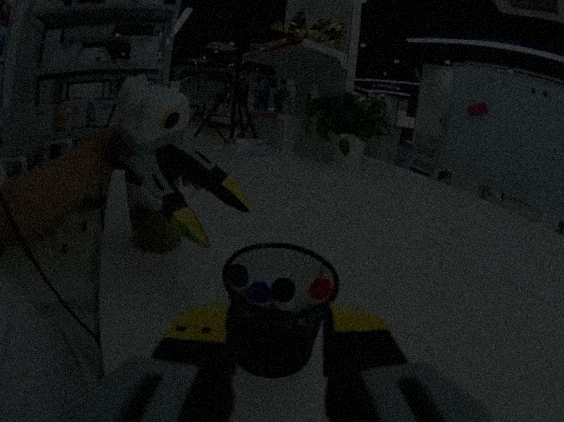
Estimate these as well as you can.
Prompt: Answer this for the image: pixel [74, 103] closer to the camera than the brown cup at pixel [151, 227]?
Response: no

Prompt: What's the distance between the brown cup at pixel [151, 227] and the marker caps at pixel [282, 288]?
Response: about 25.4 cm

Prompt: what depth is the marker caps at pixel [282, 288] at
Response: about 14.7 cm

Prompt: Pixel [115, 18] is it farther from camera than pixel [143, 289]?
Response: yes

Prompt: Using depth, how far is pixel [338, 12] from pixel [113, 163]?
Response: about 140.1 cm

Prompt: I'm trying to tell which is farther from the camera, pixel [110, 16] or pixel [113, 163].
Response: pixel [110, 16]

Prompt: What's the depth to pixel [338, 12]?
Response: about 106.4 cm

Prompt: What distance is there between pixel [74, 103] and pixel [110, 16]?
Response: about 85.9 cm

